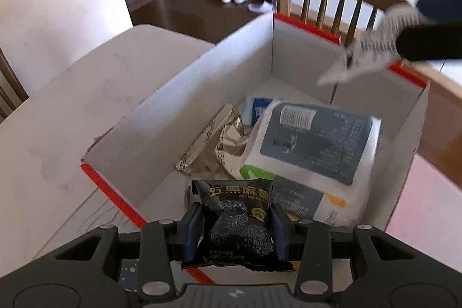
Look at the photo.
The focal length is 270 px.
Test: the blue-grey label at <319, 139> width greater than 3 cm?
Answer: yes
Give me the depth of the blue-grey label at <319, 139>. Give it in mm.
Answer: 222 mm
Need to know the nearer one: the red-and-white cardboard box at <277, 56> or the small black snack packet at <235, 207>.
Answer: the small black snack packet
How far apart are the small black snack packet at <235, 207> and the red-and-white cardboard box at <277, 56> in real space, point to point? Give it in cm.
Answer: 28.6 cm
